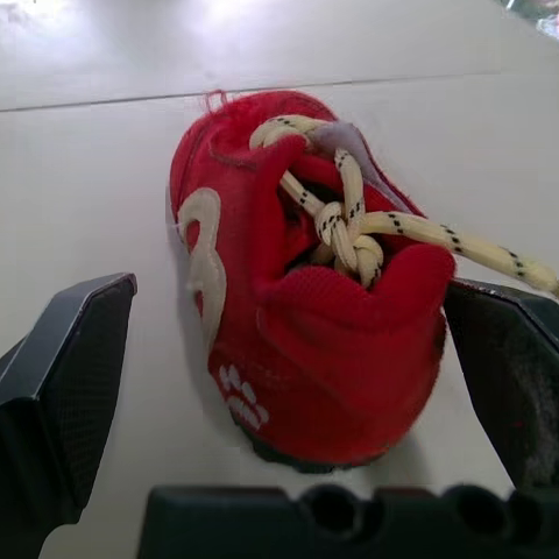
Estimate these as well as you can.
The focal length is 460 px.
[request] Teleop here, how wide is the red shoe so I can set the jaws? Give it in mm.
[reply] ~53 mm.
